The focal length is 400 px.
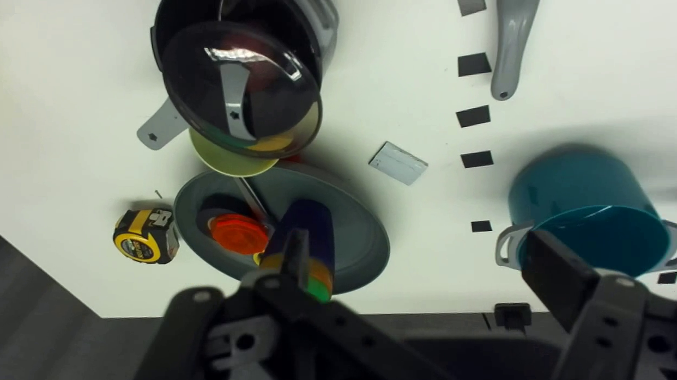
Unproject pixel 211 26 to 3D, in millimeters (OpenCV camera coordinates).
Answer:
(-74, -95, 232)

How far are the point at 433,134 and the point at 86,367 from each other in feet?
4.698

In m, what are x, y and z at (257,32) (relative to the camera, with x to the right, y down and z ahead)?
(-0.047, -0.091, 0.231)

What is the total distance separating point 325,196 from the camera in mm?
445

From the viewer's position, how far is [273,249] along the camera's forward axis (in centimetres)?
39.9

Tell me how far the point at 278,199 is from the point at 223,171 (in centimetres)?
13.1

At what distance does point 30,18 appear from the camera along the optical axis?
358mm

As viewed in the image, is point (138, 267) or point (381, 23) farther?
point (138, 267)

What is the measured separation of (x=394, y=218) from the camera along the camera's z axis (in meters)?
0.473

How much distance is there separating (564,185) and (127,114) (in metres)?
0.428

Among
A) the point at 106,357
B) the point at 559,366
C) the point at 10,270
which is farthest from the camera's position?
the point at 10,270

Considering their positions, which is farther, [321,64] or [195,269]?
[195,269]

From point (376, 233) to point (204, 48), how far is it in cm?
28.4

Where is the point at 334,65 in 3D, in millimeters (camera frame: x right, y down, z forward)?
(-3, -109, 348)

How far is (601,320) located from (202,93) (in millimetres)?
258

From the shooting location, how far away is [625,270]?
0.356m

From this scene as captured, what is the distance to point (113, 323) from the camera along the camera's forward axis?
141.8 cm

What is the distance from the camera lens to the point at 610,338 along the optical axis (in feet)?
0.283

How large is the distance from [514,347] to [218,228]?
41.0 centimetres

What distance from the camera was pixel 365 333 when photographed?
0.088 m

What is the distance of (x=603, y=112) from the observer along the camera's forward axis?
0.344 m

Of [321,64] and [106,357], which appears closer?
[321,64]

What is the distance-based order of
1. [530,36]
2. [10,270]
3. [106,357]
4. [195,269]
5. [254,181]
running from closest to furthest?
[530,36]
[254,181]
[195,269]
[106,357]
[10,270]
